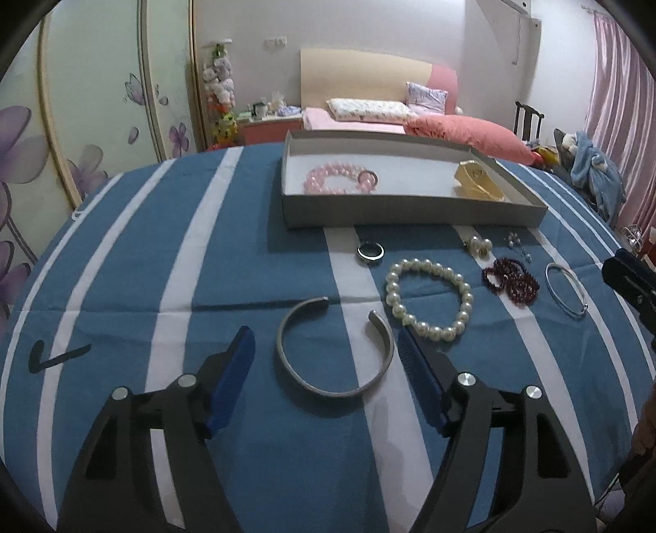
### quick q: the surface at 489,252 farther from cam than the surface at 163,324?
yes

### quick q: the surface at 232,335 farther from cam than the surface at 302,458?
yes

### quick q: the surface at 193,340 farther from cam than the surface at 278,426?
yes

### Find the distance between the surface at 191,299 and the camera. I need it in inches. Roughly is fine. Reply in plain English.
6 in.

### If I drew a straight line from the surface at 163,324 to the surface at 278,426, how long would it be? I need it in inches. Roughly is fine. Reply in plain English.
4 in or so.

### Length of the straight line joining the surface at 489,252 and the surface at 302,458? I need it in inches. Roughly is fine. Reply in plain English.
They're about 9 in apart.

### Quick check: how far is the surface at 232,335 from the surface at 193,340? I need it in inches. Roughly is fine. Reply in plain English.
Roughly 1 in in a straight line.

